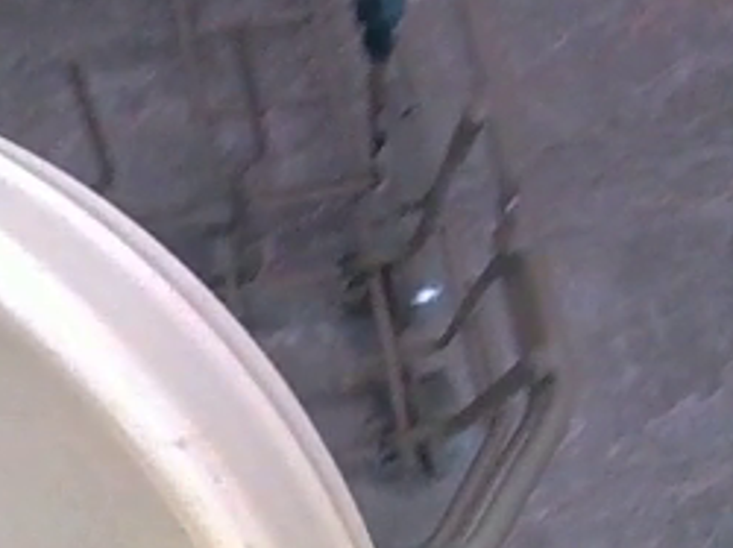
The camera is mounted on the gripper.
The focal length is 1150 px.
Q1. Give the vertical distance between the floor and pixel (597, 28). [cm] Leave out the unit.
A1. 0.0

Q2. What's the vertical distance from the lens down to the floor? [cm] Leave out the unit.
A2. 37.4

